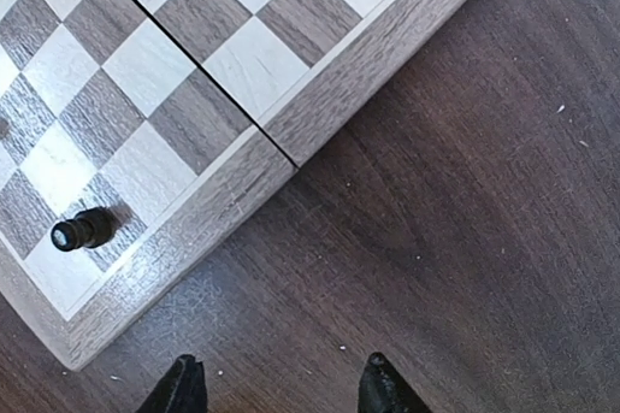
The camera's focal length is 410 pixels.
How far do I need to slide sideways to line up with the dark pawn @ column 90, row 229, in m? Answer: It's 0.071 meters to the left.
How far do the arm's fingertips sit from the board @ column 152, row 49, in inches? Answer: Something like 4.9 inches.
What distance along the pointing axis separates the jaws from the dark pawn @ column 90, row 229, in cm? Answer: 5.6 centimeters from the fingertips.
